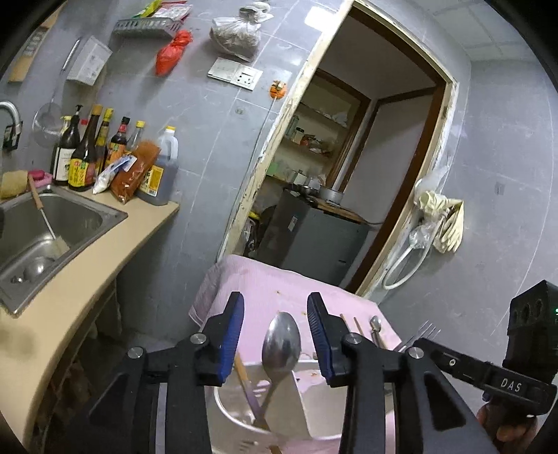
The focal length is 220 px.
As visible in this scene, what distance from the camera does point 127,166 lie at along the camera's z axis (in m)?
0.496

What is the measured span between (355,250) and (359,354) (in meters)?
1.373

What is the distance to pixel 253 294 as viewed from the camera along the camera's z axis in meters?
0.415

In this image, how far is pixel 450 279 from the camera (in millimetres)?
675

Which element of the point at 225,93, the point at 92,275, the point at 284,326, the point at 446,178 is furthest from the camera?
the point at 446,178

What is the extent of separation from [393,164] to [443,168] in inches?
22.25

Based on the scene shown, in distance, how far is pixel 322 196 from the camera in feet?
4.853

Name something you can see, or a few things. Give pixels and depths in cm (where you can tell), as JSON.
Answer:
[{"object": "grey cabinet", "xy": [310, 234], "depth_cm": 121.4}, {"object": "white utensil holder", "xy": [314, 405]}, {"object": "wooden chopstick", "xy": [248, 388]}, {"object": "steel sink", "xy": [42, 230]}, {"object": "metal spoon", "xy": [280, 341], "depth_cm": 14.9}, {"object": "counter", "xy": [70, 293]}]

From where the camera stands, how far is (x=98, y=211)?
1.325 ft

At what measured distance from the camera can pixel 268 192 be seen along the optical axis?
2046 millimetres

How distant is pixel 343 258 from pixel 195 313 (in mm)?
999

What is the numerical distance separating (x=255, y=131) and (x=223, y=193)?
0.241 meters

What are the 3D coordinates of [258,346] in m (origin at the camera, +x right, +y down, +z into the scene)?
(-0.026, 0.161, 0.308)

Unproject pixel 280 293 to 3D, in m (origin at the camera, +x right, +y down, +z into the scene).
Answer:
(0.010, 0.109, 0.462)

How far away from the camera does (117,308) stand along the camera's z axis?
71.2cm

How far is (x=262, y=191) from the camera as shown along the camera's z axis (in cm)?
203.7

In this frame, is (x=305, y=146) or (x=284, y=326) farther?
(x=305, y=146)

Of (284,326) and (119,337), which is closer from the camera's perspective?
(284,326)
